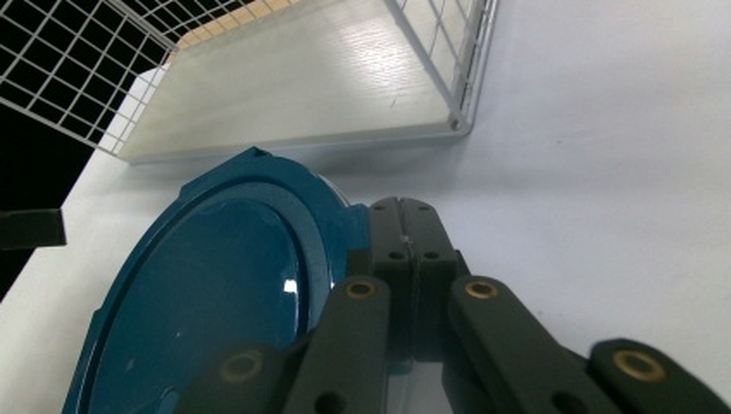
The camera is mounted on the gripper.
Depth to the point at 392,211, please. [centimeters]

Estimated at 10.0 centimeters.

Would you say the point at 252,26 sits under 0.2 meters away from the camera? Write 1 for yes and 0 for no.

0

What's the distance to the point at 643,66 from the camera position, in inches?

It's about 6.0 inches away.

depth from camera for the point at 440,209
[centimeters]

17.6 centimeters from the camera.

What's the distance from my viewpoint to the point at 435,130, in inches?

Looks like 7.4 inches.

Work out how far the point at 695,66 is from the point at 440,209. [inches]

Around 4.4 inches, point to point.

